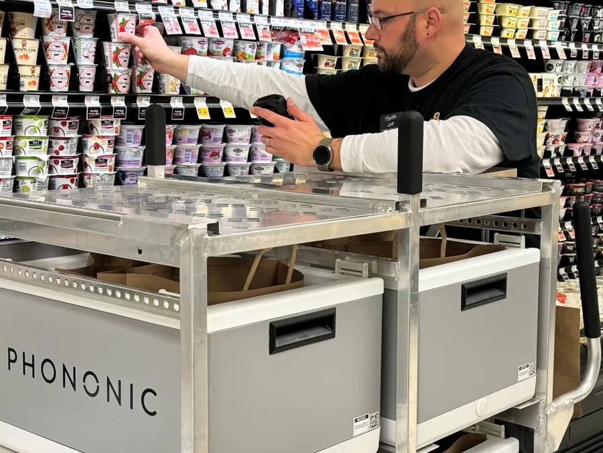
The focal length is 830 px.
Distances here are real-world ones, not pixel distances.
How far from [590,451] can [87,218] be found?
3.23 meters

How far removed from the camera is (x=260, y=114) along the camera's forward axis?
181 centimetres

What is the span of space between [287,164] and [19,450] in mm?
2363

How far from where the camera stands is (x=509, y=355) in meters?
1.49

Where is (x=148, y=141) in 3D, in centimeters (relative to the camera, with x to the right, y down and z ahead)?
(-31, -17, 168)

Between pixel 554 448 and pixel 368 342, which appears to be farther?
pixel 554 448

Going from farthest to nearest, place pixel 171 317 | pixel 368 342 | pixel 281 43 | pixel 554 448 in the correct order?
pixel 281 43
pixel 554 448
pixel 368 342
pixel 171 317

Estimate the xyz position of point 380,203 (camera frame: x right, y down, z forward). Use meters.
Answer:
(0.12, -0.03, 1.23)

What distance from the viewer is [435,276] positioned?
1.29 m

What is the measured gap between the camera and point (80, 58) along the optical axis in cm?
282

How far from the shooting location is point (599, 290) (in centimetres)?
440

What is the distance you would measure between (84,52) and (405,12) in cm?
117

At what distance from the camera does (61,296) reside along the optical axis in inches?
45.4

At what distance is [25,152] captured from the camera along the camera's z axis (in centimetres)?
277

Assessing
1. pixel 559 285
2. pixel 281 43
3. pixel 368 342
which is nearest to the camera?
pixel 368 342

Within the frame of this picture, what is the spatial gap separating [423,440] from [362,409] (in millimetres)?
136

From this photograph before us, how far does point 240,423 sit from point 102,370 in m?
0.21

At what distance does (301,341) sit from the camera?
3.64 ft

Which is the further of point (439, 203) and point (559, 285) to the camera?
point (559, 285)

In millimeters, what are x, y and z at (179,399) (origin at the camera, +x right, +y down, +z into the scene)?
(-149, 211, 1010)

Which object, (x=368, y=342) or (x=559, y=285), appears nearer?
(x=368, y=342)

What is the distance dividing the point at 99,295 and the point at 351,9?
2.65m

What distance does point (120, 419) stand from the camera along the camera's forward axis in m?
1.10
